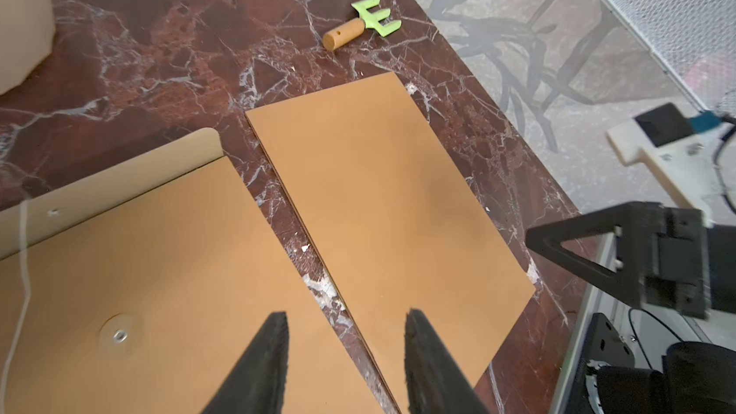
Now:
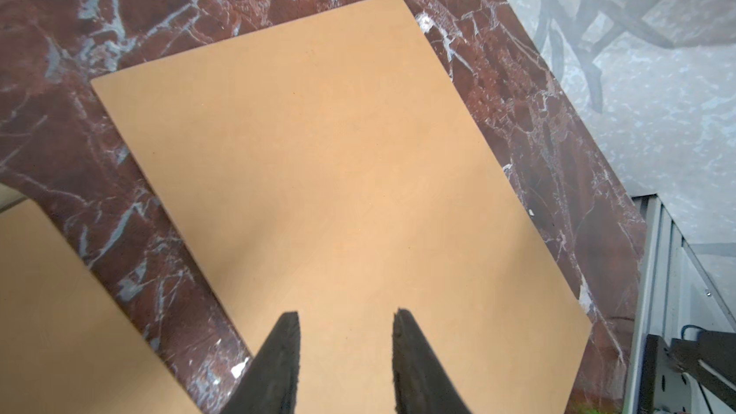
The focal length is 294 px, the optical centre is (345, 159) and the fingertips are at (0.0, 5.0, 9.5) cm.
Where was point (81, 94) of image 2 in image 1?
[241, 117]
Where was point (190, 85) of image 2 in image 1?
[285, 117]
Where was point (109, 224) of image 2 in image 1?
[251, 172]
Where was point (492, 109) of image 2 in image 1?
[458, 142]
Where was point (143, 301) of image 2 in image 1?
[265, 207]
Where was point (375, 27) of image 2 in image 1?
[379, 91]
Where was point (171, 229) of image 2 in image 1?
[276, 179]
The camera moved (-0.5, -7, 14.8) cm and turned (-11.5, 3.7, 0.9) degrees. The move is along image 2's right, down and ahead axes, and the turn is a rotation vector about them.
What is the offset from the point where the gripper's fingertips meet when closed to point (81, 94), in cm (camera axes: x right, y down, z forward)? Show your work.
Match in image 1: (241, 117)
Lens distortion: small
Without the rotation = (241, 117) rotated by (11.5, -3.7, -0.9) degrees = (212, 54)
Shift in x = 212 - 81 = 131 px
Pixels from centre = 212 - 345 = -133 px
Depth = (focal length × move right - pixels from centre × move ahead) / shift = (294 × (-0.5) - (-133) × 14.8) / 131 = (-147 - (-1968.4)) / 131 = 1821.4 / 131 = 13.9 cm
Right of the camera ≈ -12.5 cm
Down from the camera ≈ -2.9 cm
From the fingertips = (right, down, depth) - fingertips = (-12.5, -2.9, 13.9) - (0.0, 5.0, 9.5) = (-12.5, -7.9, 4.4) cm
Between the fingers? no
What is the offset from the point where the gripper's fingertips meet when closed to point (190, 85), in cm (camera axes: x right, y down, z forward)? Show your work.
Match in image 1: (285, 117)
Lens distortion: small
Without the rotation = (285, 117) rotated by (11.5, -3.7, -0.9) degrees = (260, 54)
Shift in x = 260 - 190 = 70 px
Pixels from centre = 260 - 345 = -85 px
Depth = (focal length × move right - pixels from centre × move ahead) / shift = (294 × (-0.5) - (-85) × 14.8) / 70 = (-147 - (-1258)) / 70 = 1111 / 70 = 15.9 cm
Right of the camera ≈ -8.4 cm
Down from the camera ≈ -3.7 cm
From the fingertips = (right, down, depth) - fingertips = (-8.4, -3.7, 15.9) - (0.0, 5.0, 9.5) = (-8.4, -8.7, 6.4) cm
Between the fingers? no
